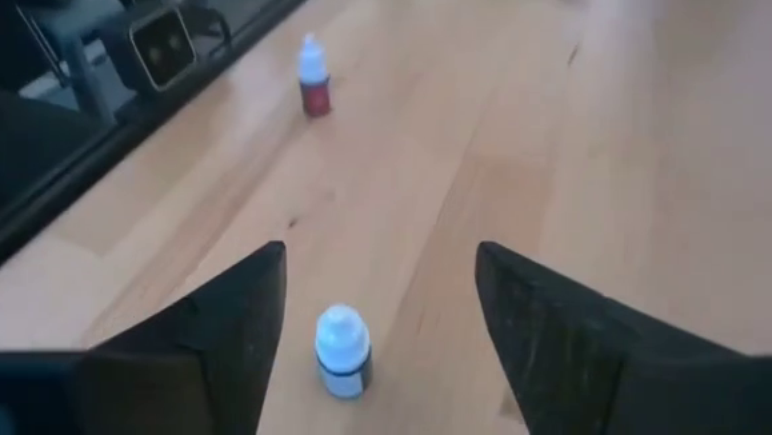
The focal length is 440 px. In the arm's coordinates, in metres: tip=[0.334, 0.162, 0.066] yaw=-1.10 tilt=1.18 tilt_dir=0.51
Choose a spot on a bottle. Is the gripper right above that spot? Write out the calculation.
Bottle: pixel (344, 350)
Spot straight below the gripper: (390, 387)
Offset right in the picture ≈ -0.015 m
Offset up in the picture ≈ -0.003 m
Picture right, in the arm's axes = (cos(yaw), sin(yaw)) = (cos(-1.10), sin(-1.10)) = (0.454, -0.891)
Picture up, in the arm's axes = (-sin(yaw), cos(yaw)) = (0.891, 0.454)
Move = offset right × picture right + offset up × picture up = -0.015 × (0.454, -0.891) + (-0.003) × (0.891, 0.454) = (-0.009, 0.012) m
Target = tip + move = (0.334, 0.162) + (-0.009, 0.012) = (0.325, 0.174) m
Length of the move = √((-0.009)² + 0.012²) = 0.015 m
Lined up (within 0.02 m)? 0.015 < 0.02, so yes
